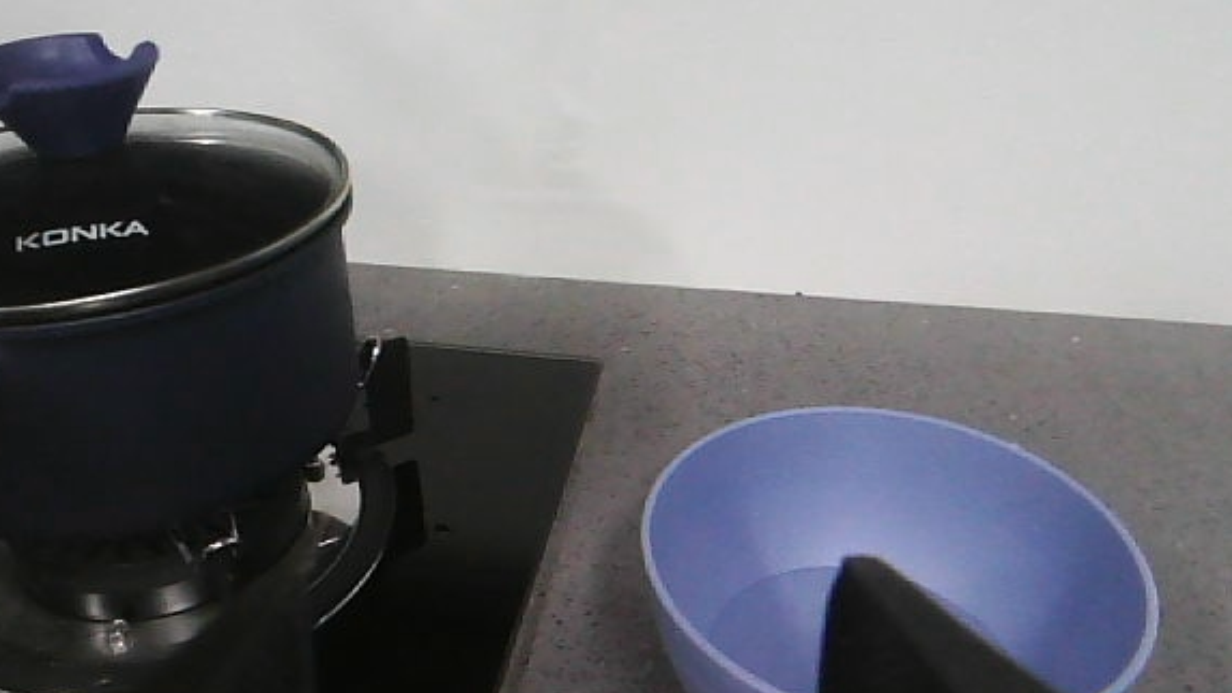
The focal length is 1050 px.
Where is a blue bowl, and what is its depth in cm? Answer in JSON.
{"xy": [757, 513], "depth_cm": 38.5}
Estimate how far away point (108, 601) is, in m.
0.368
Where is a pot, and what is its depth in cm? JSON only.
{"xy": [119, 326], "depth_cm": 29.6}
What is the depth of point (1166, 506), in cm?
45.2
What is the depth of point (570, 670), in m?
0.375
